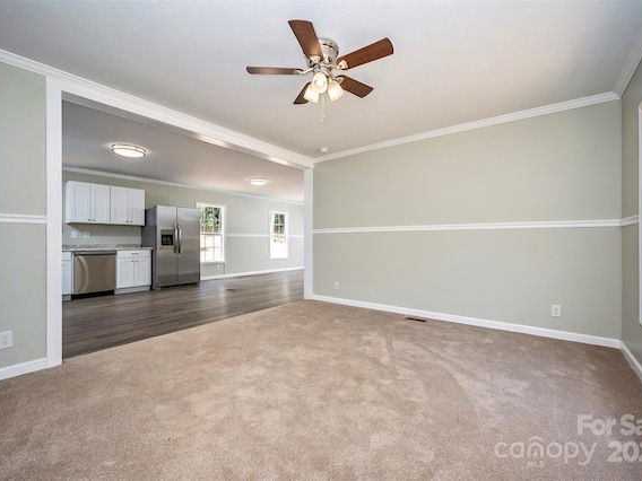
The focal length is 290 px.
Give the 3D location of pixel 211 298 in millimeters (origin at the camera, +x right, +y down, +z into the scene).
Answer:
(-2008, 1078, 5415)

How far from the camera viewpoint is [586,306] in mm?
2793

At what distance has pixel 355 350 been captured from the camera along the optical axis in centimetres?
270

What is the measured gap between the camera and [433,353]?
8.44 ft

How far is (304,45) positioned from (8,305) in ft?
9.60

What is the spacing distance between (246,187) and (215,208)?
3.86ft

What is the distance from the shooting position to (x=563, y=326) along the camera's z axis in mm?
2904

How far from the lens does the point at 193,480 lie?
1261 millimetres

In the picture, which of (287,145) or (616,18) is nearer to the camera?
(616,18)

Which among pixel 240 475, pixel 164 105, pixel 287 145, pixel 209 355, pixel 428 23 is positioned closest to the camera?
pixel 240 475

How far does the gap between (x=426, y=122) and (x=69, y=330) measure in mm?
4931

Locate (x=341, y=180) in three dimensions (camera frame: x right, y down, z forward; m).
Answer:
(0.36, -1.01, 4.79)

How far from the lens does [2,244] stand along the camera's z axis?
2.31 metres

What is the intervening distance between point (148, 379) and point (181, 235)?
5.24 meters

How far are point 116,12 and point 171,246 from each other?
5.58 m

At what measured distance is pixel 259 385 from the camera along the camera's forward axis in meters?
2.07

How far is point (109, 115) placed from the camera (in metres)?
3.51

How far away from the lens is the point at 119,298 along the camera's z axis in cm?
555

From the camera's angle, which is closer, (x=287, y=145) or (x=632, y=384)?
(x=632, y=384)

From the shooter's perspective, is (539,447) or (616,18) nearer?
(539,447)

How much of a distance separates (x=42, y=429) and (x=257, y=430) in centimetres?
118

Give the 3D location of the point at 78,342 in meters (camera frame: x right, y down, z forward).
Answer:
(-2.49, 1.06, 3.07)

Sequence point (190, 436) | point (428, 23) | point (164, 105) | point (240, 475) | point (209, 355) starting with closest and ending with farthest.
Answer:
point (240, 475) < point (190, 436) < point (428, 23) < point (209, 355) < point (164, 105)
